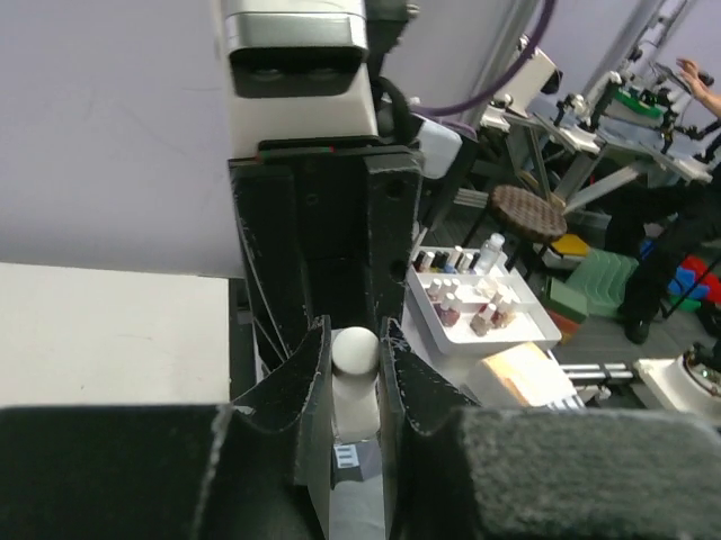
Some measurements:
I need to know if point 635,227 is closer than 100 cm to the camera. nope
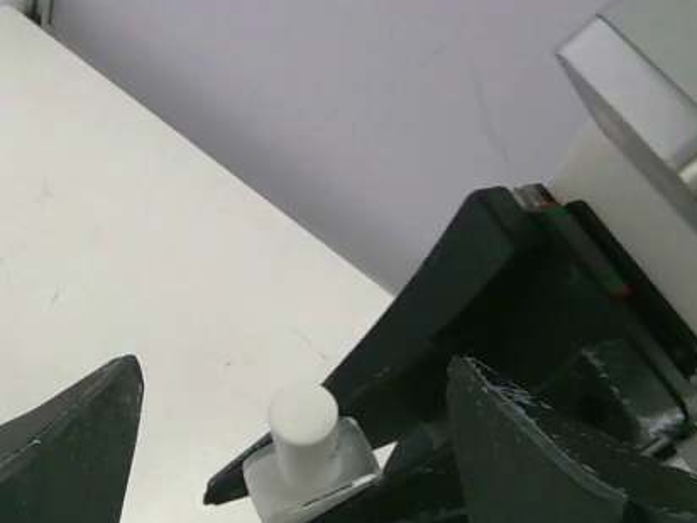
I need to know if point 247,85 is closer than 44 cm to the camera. nope
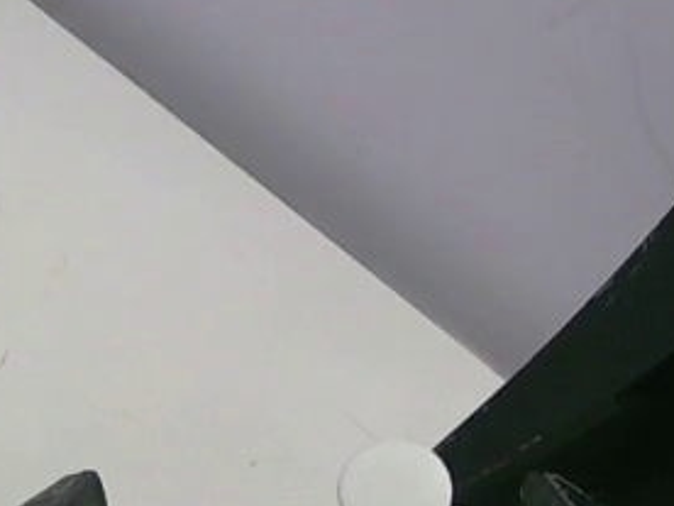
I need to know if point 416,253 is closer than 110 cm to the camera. yep
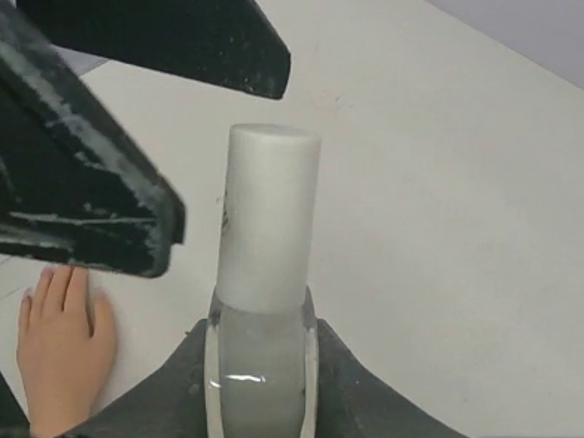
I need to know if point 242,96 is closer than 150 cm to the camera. yep
